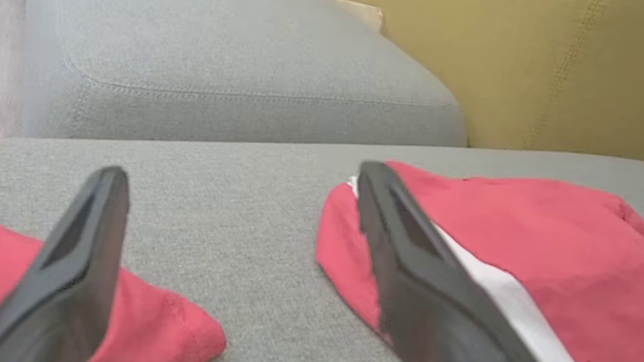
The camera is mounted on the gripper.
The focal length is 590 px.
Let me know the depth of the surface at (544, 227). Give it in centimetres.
I'd estimate 33.9 centimetres.
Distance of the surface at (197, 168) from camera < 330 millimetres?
Nope.
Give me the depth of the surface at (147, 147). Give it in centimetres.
Roughly 44.3 centimetres.
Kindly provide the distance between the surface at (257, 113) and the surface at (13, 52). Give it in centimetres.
Looks like 102.0 centimetres.
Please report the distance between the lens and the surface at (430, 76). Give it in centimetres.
It's roughly 88.1 centimetres from the lens.
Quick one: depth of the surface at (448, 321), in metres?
0.078 metres.
